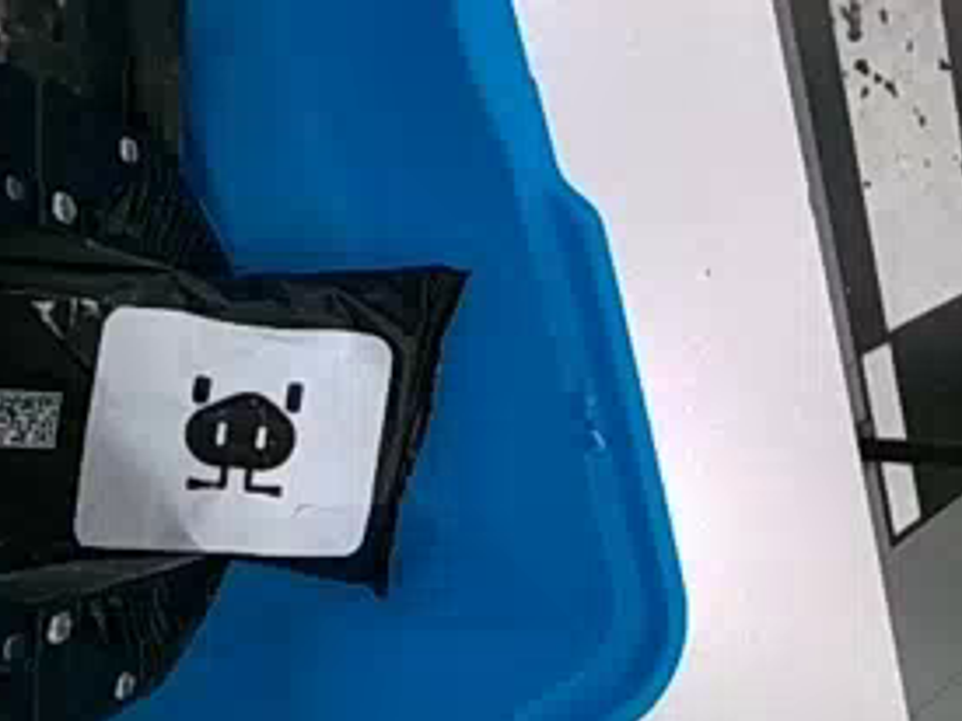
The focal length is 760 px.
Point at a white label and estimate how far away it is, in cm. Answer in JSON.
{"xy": [239, 411], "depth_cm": 16.2}
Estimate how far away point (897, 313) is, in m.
1.63
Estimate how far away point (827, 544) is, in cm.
32.6
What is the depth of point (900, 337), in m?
1.65
